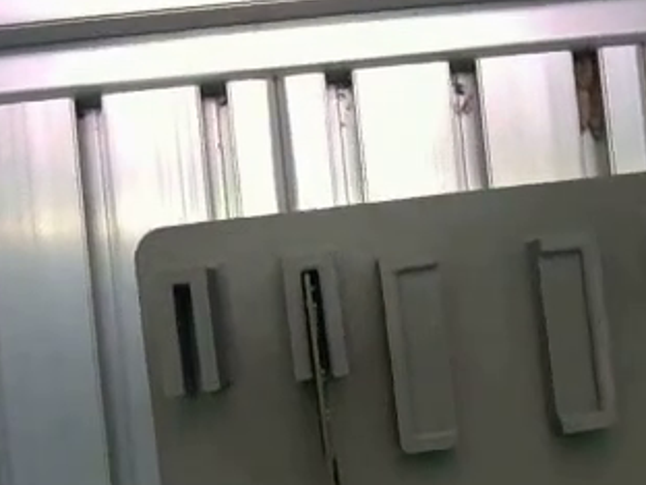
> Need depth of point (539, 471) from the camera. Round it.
Approx. 25 cm.
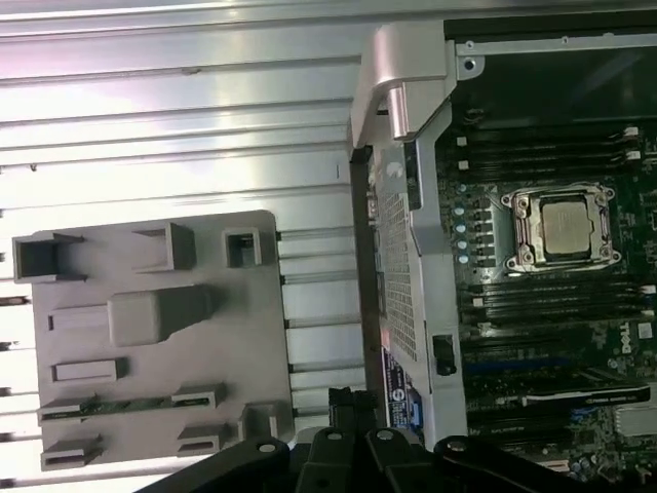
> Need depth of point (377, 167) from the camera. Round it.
Approx. 31 cm.
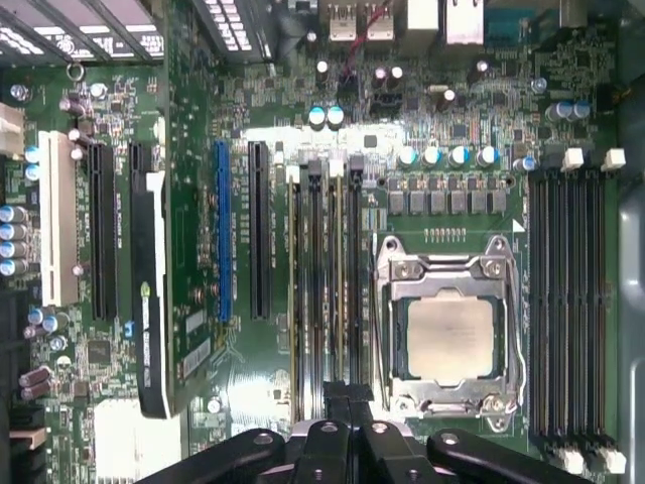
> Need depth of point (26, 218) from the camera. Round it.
Approx. 21 cm.
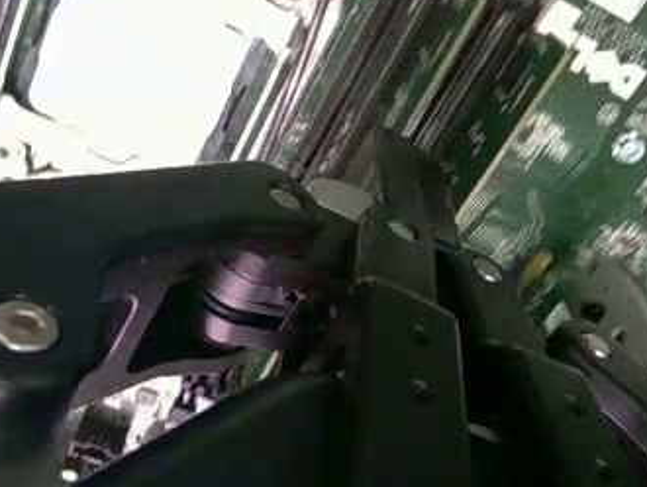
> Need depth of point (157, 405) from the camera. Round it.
Approx. 25 cm.
